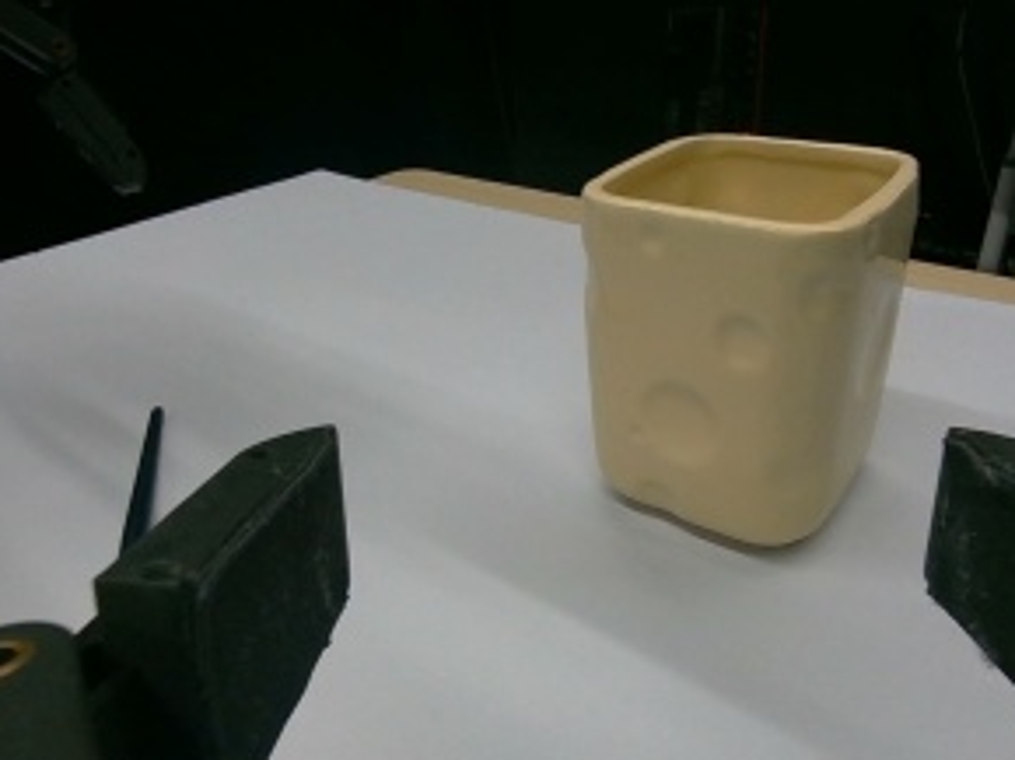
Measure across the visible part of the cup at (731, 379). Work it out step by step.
Real size: about 13.3 cm
Edges: (717, 533), (755, 139)
Size in pixels = sqrt((755 - 717)^2 + (533 - 139)^2) = 396 px
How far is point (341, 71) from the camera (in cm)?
152.3
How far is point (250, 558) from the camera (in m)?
0.074
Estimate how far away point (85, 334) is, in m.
0.417
